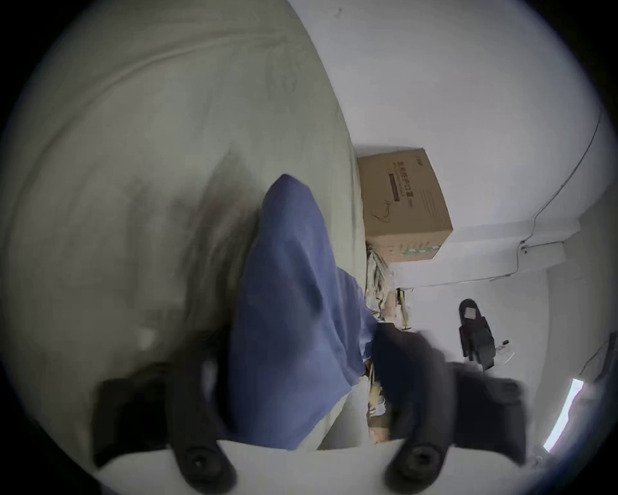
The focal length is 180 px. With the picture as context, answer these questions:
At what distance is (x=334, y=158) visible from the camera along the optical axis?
41.2 centimetres

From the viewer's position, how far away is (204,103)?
0.080 m

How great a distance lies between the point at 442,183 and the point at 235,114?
1.677 meters

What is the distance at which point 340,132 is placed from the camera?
588 millimetres

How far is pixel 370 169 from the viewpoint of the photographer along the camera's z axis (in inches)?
41.87

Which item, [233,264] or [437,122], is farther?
[437,122]

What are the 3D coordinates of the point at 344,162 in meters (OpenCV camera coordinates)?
(0.118, -0.288, 0.564)

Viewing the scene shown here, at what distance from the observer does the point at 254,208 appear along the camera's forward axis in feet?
0.437

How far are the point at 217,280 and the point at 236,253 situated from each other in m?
0.023

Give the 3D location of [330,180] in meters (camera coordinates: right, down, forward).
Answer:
(0.042, -0.137, 0.353)

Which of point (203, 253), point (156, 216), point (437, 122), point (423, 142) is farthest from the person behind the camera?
point (423, 142)

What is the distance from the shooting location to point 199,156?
8.5 centimetres

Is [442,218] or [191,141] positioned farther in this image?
[442,218]

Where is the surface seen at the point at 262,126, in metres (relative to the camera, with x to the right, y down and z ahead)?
(-0.043, -0.113, 0.142)

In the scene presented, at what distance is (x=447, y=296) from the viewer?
9.888ft

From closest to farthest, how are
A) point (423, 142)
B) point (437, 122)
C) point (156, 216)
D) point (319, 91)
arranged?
point (156, 216) < point (319, 91) < point (437, 122) < point (423, 142)

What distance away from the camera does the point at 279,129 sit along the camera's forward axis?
172 millimetres

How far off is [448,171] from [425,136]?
433 millimetres

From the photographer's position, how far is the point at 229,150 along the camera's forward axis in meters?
0.108

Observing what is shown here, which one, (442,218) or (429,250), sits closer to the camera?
(442,218)

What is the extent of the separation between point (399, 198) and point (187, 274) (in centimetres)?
105.7

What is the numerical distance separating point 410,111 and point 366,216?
671 mm

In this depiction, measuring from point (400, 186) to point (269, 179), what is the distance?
101.9cm
